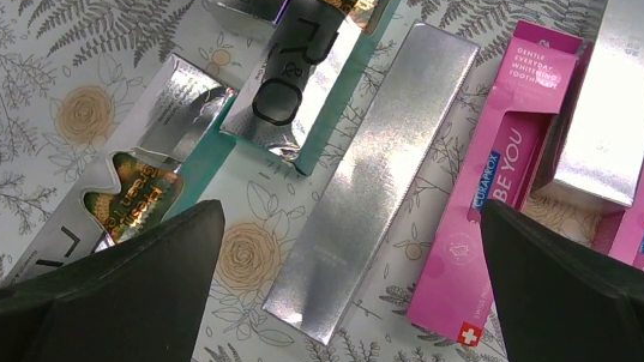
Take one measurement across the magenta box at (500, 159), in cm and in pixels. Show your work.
Physical span: about 17.1 cm
Edge pixels: (440, 334), (547, 28)
Span in the image = sqrt((547 - 440)^2 + (334 - 28)^2) = 324 px
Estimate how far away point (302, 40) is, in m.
0.256
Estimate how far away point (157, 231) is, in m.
0.110
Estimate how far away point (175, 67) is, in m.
0.263
